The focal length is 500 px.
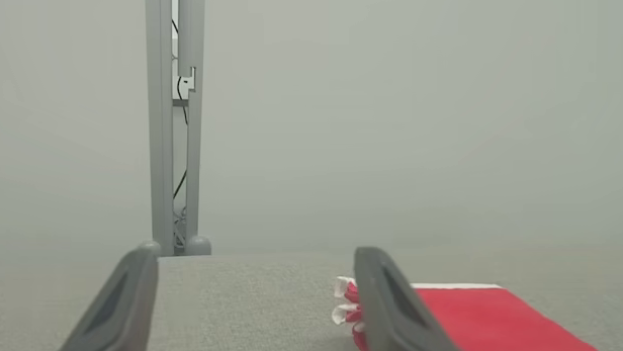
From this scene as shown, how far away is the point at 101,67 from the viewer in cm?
64.9

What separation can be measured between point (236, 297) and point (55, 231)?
1.469 ft

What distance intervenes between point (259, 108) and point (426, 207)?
34.5 centimetres

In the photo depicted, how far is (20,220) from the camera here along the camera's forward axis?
0.678 metres

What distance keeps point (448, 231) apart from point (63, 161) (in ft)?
2.130

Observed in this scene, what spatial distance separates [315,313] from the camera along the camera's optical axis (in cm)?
37.6

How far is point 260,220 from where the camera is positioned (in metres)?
0.807

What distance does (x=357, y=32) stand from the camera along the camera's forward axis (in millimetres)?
745

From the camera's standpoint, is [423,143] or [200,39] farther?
[423,143]

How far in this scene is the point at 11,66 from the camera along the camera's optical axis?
613mm

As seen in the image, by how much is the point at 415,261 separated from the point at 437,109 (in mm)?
383

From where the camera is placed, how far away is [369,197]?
844 mm

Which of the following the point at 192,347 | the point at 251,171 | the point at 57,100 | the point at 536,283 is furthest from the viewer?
the point at 251,171

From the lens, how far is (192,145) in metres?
0.733

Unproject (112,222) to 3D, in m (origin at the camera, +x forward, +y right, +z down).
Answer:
(0.721, -0.300, 0.069)

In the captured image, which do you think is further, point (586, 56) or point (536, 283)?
point (586, 56)

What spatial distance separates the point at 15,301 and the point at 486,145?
29.38 inches

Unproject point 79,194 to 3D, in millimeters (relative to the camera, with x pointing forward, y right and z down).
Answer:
(693, -337, 27)

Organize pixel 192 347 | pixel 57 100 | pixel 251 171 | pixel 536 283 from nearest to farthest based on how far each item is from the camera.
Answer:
pixel 192 347 → pixel 536 283 → pixel 57 100 → pixel 251 171

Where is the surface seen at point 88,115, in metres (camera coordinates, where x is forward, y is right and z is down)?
(0.662, -0.304, -0.082)

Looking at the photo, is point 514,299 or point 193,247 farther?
point 193,247

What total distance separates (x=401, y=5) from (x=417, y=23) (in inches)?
1.48

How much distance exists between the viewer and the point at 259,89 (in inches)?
28.89
